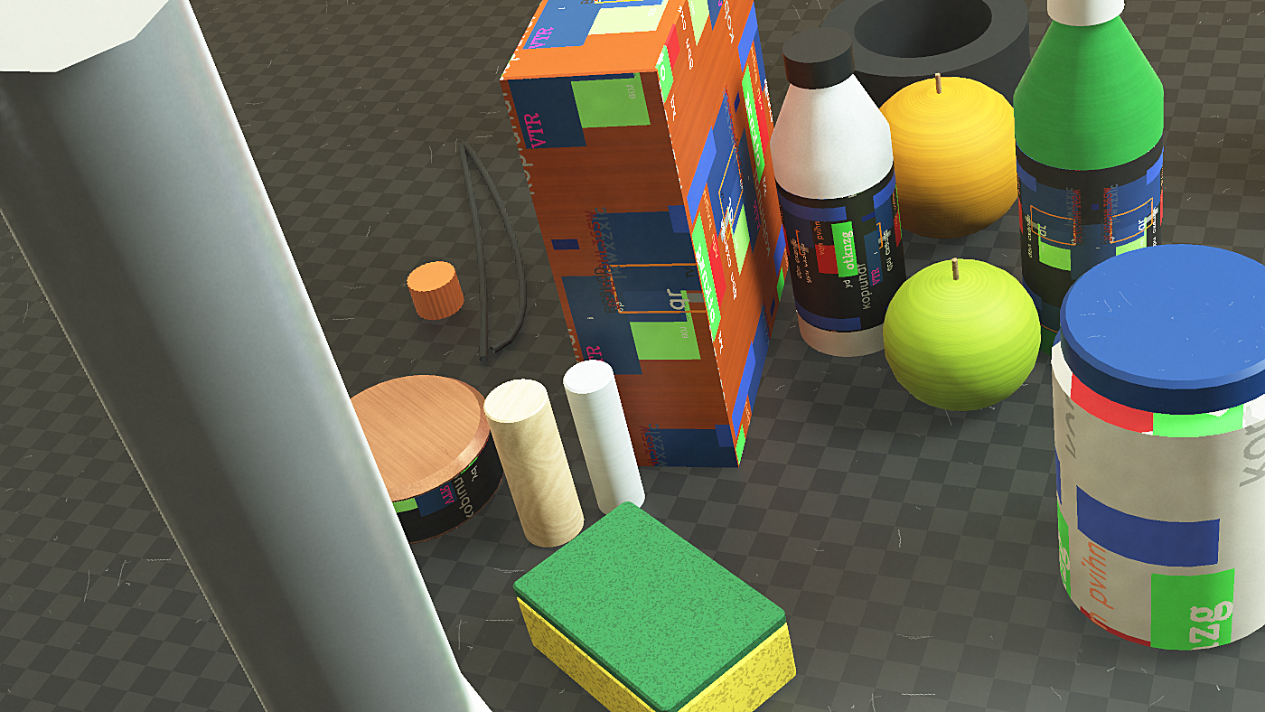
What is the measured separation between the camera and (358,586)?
375mm

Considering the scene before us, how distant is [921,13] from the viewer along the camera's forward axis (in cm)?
95.0

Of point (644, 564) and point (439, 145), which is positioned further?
point (439, 145)

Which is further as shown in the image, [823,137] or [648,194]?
[823,137]

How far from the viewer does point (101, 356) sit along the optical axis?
0.326 meters

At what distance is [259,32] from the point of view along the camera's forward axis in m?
1.180

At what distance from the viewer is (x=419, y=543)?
2.413 feet

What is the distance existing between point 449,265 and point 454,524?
18.5 centimetres

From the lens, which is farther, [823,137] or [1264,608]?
[823,137]

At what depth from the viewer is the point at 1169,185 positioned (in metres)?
0.834

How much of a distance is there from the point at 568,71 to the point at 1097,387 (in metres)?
0.226

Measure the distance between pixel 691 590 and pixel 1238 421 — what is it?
0.692 feet

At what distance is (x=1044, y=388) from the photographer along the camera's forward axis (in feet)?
2.414

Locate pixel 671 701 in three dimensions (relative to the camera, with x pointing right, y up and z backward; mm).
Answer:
(14, -125, -591)

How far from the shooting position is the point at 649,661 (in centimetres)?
60.8

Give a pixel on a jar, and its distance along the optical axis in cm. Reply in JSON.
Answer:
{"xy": [1163, 445], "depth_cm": 54.3}

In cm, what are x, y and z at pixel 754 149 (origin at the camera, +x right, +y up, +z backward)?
(5.7, 9.7, -76.7)

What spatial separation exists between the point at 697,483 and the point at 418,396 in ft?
0.449

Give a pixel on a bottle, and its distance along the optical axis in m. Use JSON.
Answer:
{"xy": [836, 197], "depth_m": 0.721}
